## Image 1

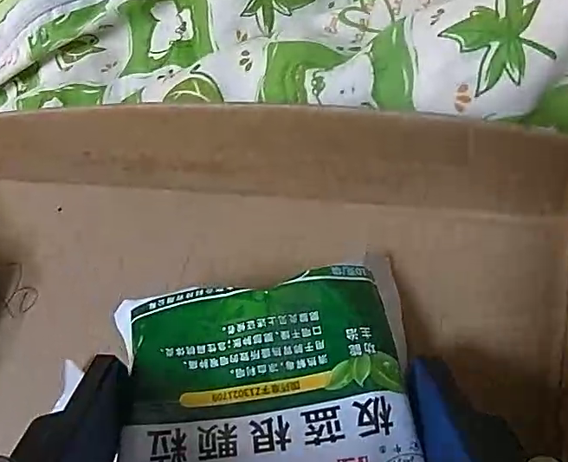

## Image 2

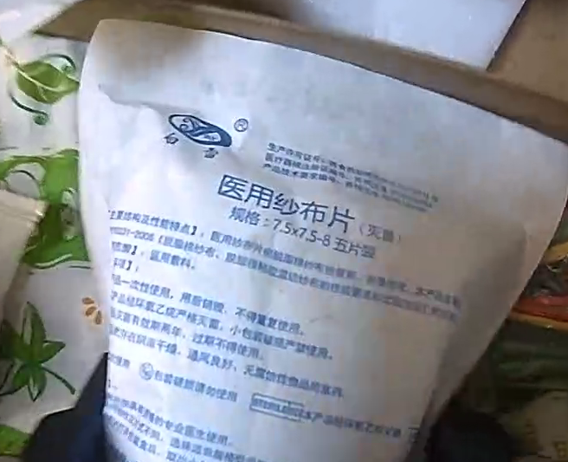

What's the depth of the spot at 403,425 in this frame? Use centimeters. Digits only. 8.2
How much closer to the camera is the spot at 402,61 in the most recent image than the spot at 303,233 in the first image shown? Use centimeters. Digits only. 4.4
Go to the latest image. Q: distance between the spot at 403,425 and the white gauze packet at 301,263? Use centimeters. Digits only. 3.1
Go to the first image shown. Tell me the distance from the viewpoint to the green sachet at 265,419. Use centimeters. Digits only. 10.2
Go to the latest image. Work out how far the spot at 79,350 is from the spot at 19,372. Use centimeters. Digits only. 1.6
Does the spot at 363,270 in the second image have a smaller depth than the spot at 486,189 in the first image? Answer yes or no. Yes.
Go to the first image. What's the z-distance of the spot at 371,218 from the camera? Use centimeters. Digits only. 13.8
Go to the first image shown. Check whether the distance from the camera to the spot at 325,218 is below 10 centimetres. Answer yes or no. No.
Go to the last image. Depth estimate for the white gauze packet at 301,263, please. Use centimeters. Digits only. 8.1
